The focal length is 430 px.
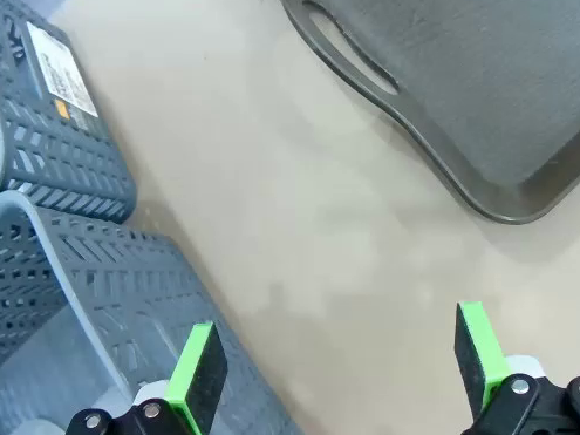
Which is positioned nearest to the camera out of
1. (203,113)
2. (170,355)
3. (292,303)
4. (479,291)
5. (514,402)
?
(514,402)

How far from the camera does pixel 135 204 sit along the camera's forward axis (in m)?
0.282

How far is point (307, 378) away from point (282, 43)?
212 millimetres

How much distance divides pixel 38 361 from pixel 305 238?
24.3 centimetres

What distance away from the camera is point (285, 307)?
25.2 cm

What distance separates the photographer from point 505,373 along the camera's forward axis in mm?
88

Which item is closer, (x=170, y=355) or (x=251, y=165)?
(x=170, y=355)

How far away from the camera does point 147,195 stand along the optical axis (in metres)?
0.282

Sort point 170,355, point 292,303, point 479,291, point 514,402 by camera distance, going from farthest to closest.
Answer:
point 292,303 > point 479,291 > point 170,355 > point 514,402

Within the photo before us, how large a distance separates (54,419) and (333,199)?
285 millimetres

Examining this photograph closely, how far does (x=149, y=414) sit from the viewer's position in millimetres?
92

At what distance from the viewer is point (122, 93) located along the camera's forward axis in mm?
294

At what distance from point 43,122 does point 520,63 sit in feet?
0.922

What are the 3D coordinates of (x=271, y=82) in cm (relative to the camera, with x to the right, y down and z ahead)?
(-1.2, -8.6, 26.4)

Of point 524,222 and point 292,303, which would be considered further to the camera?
point 292,303

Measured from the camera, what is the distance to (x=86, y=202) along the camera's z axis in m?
0.227

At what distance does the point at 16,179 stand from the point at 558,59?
305 millimetres

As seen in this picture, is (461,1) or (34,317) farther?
(34,317)

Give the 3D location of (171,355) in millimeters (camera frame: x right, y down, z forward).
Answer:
(-53, 62, 180)

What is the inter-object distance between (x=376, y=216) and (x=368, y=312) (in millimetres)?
56

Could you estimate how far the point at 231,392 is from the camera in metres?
0.204

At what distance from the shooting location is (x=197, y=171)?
273 millimetres

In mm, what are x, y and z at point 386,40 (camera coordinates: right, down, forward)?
(59, -109, 243)
